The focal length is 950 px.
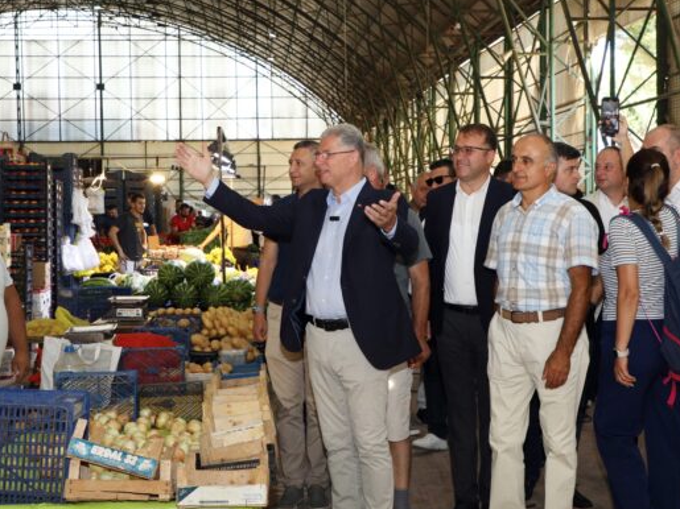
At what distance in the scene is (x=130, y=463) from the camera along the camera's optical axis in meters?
3.22

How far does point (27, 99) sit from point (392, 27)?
15276mm

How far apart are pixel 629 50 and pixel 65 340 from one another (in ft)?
33.9

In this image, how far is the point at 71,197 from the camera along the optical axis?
36.3ft

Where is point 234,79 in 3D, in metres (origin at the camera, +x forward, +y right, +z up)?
(31.69, -3.54, 5.86)

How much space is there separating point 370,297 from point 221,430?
2.56 ft

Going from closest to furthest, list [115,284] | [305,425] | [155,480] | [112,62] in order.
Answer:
[155,480]
[305,425]
[115,284]
[112,62]

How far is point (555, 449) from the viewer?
11.4 ft

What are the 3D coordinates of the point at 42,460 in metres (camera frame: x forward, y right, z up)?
(3.28, -1.04, -0.72)

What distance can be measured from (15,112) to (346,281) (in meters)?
30.4

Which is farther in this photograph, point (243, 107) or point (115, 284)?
point (243, 107)

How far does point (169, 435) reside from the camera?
13.2 ft

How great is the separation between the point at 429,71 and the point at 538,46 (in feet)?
14.9

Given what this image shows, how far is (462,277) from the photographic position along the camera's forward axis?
3936 mm

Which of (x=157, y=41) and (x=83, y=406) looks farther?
(x=157, y=41)

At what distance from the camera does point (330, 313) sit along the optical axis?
346 cm

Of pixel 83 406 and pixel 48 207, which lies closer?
pixel 83 406

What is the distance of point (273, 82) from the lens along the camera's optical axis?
31.9m

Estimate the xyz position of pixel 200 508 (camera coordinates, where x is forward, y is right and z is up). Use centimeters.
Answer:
(320, -47, -86)

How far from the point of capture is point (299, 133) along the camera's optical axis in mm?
32386

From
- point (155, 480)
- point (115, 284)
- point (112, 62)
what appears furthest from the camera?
point (112, 62)

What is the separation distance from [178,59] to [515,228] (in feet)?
95.7

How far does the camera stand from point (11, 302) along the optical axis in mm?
4072
